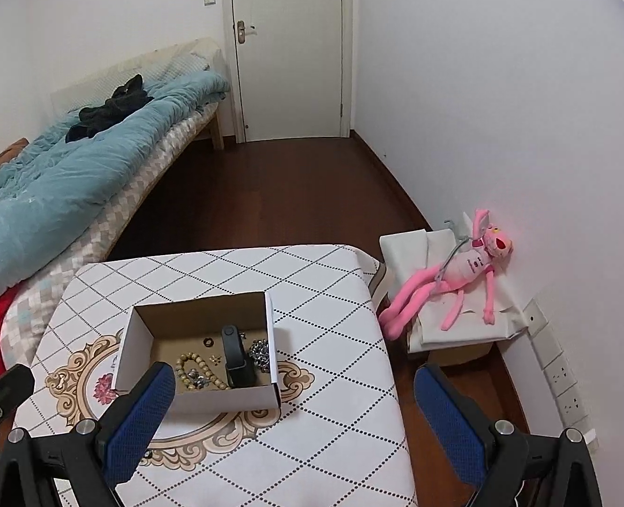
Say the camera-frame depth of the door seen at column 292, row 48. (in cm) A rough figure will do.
170 centimeters.
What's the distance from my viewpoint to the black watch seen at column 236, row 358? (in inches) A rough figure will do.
11 inches.
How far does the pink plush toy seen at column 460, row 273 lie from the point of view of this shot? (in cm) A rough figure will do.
72 centimeters.
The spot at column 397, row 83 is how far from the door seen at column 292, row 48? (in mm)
956 millimeters.
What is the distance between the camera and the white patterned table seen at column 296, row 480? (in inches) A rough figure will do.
9 inches.
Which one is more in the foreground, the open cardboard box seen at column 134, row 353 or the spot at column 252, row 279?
The open cardboard box seen at column 134, row 353.
